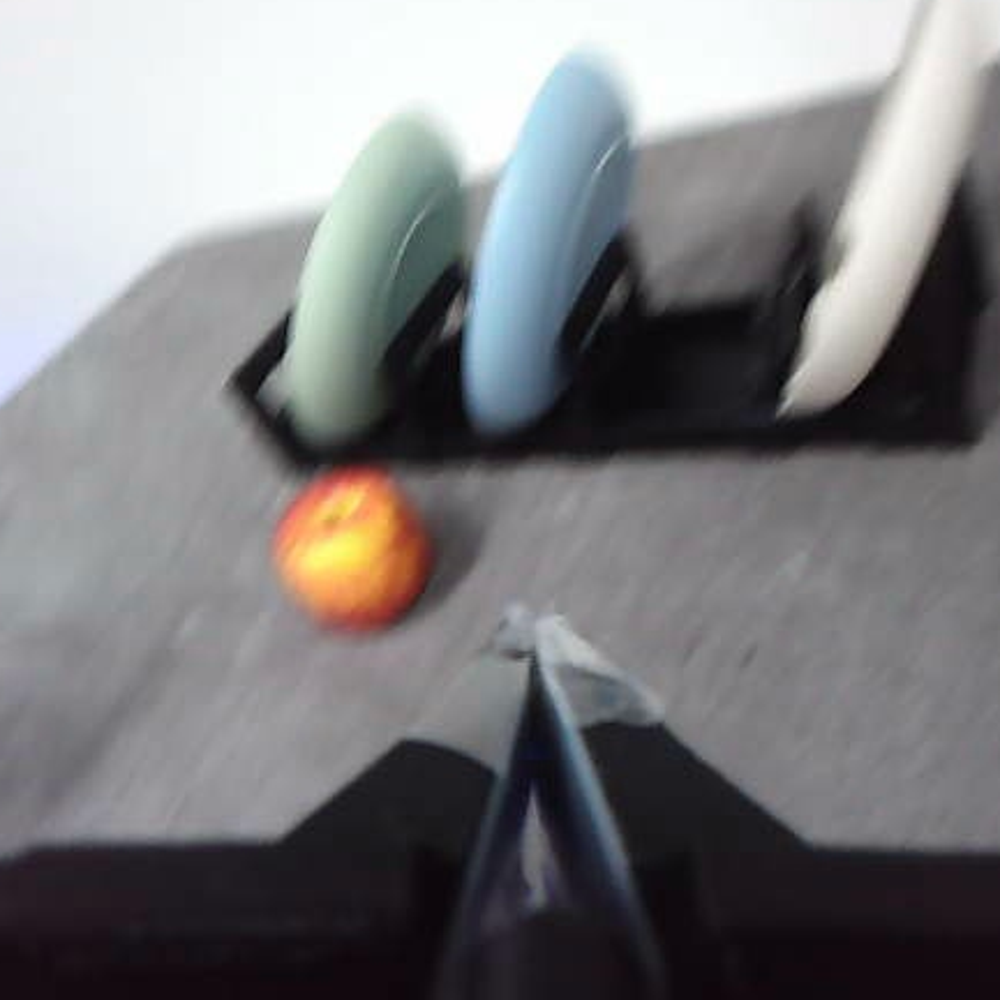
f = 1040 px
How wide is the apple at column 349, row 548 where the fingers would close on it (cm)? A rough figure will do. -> The apple at column 349, row 548: about 8 cm.
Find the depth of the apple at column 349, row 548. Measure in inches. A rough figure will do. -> Approximately 18 in.
